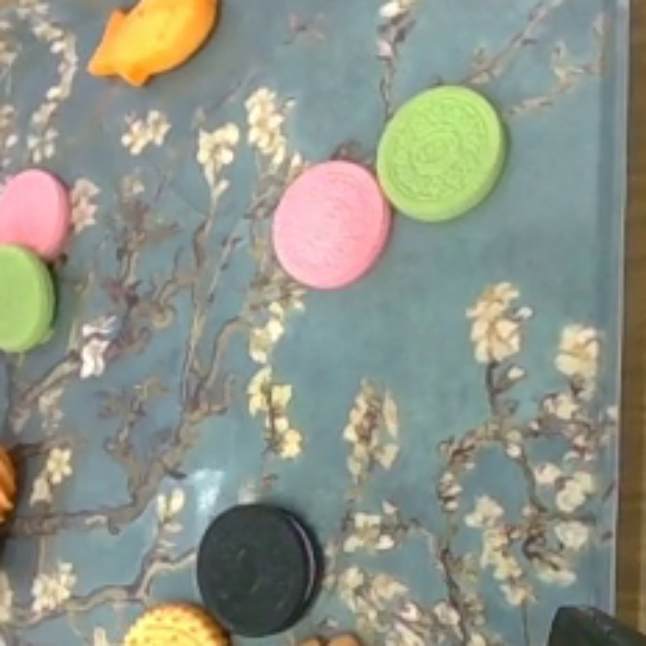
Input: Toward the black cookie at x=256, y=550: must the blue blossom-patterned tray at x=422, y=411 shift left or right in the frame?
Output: left
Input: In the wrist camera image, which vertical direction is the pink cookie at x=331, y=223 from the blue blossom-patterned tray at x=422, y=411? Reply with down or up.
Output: up
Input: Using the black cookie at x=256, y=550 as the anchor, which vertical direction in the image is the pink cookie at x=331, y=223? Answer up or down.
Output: up
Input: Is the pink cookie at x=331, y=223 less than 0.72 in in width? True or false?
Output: False
